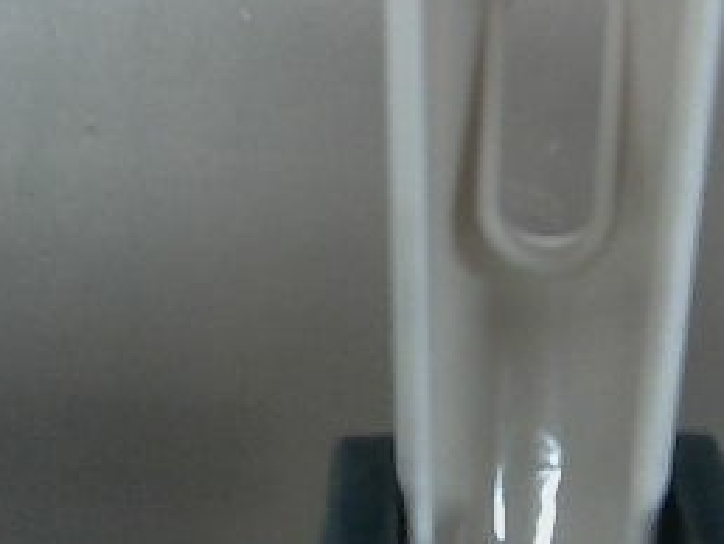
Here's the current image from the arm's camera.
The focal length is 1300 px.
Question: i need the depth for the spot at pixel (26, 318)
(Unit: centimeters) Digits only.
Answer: 24.6

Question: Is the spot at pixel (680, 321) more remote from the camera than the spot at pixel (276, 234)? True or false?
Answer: false

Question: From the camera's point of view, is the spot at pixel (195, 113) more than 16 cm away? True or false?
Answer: true

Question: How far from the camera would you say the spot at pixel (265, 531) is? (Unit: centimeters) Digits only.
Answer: 24.6

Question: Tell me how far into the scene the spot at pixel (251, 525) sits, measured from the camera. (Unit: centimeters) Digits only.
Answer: 24.6

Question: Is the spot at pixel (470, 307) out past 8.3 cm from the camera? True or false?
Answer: true

